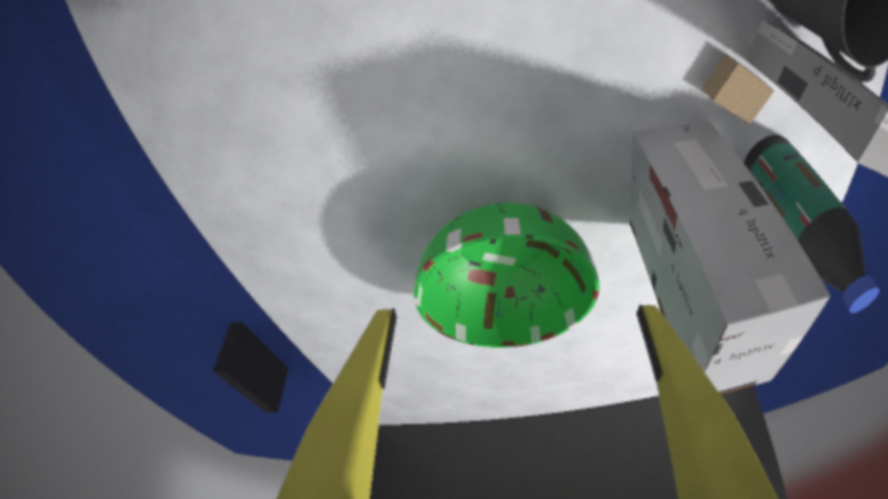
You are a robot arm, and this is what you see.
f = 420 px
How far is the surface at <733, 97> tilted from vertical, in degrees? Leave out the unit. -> 90
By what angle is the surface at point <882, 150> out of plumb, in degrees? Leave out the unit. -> 90
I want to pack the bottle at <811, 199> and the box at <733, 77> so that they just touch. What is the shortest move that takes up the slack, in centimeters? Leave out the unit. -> 5
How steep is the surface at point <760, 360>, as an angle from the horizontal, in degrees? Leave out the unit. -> 0
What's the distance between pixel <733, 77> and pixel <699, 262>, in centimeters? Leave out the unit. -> 16
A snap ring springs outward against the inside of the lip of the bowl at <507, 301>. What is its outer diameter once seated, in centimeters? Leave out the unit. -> 16
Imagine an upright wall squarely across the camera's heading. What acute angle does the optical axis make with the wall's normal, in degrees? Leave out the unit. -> 44
